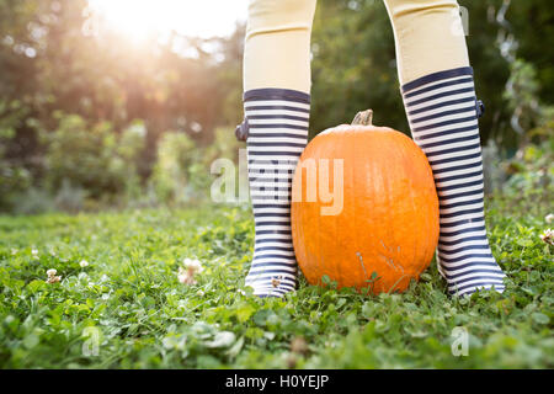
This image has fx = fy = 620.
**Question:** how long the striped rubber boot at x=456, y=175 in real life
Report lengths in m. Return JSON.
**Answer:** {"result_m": 0.339}

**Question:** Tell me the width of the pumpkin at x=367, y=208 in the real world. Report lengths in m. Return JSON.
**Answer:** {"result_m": 0.222}

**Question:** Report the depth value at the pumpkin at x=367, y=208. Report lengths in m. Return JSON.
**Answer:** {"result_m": 0.931}

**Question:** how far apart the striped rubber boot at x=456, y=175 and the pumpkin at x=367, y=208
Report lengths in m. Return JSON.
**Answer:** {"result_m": 0.154}

